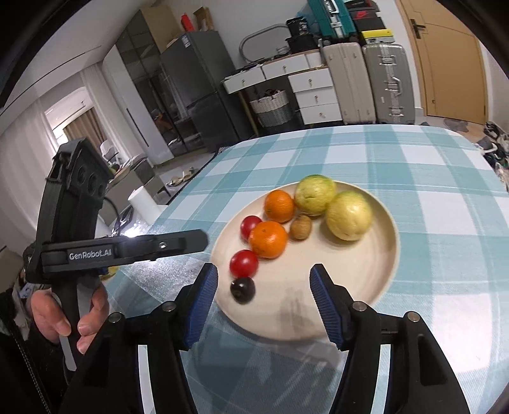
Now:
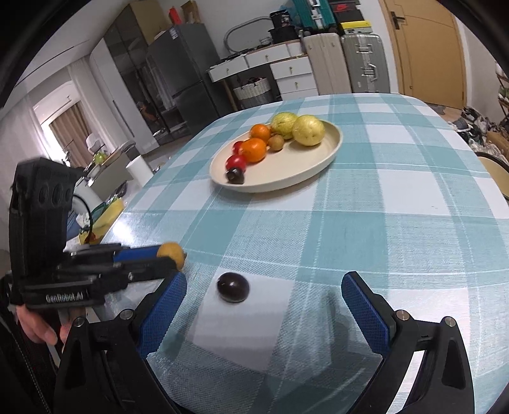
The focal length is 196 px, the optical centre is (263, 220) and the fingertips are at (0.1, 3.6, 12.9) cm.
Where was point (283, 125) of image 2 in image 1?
[313, 201]
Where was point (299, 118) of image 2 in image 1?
[338, 198]
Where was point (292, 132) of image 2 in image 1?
[326, 216]
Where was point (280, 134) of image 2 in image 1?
[309, 215]
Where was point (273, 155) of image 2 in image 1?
[296, 247]
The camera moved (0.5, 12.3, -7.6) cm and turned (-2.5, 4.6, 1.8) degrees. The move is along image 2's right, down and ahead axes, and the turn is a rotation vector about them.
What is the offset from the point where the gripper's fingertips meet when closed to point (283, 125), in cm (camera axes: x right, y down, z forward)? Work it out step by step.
Match in image 1: (313, 201)
Lens distortion: too large to triangulate
Depth ≈ 29.5 cm
Right of the camera ≈ 3.2 cm
Down from the camera ≈ -15.7 cm
Offset = (right, down, depth) - fingertips = (3.2, -15.7, 29.5) - (0.1, 3.6, 12.9) = (3.1, -19.3, 16.6) cm
Between the fingers? no
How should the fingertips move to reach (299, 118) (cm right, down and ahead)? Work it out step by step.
Match in image 1: (338, 198)
Lens distortion: too large to triangulate
Depth ≈ 26.4 cm
Right of the camera ≈ 5.4 cm
Down from the camera ≈ -15.3 cm
Offset = (right, down, depth) - fingertips = (5.4, -15.3, 26.4) - (0.1, 3.6, 12.9) = (5.3, -18.9, 13.5) cm
Between the fingers? no
